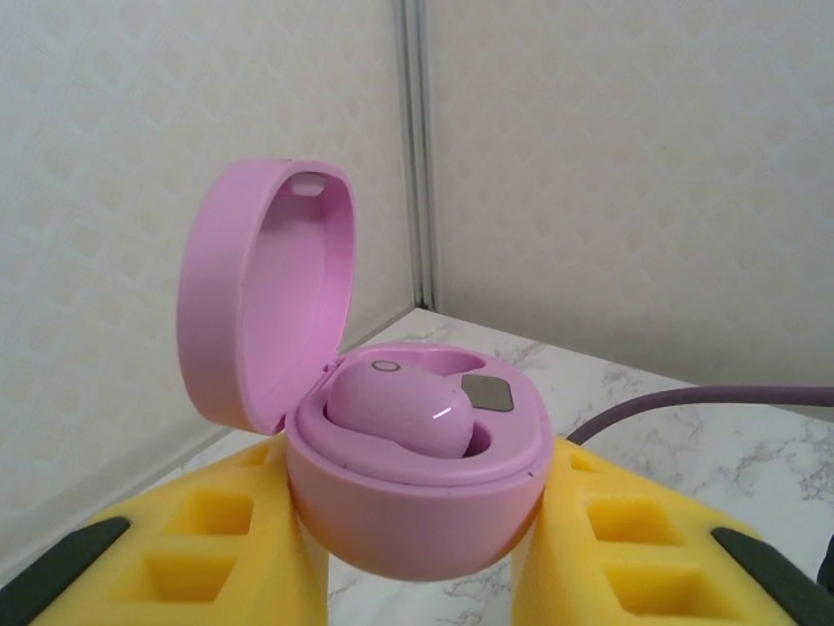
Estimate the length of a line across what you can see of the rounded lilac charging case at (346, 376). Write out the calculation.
True size: about 5.7 cm
Edge pixels: (199, 212), (505, 553)
Size in pixels = sqrt((505 - 199)^2 + (553 - 212)^2) = 458 px
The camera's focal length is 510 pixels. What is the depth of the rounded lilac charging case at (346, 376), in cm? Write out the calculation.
Depth = focal length * true size / size in pixels = 510 * 5.7 / 458 = 6.3 cm
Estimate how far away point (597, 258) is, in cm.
73.2
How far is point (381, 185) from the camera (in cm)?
79.1
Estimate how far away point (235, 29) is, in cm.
53.0
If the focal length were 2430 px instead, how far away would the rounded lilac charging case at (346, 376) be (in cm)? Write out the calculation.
Depth = focal length * true size / size in pixels = 2430 * 5.7 / 458 = 30.2 cm
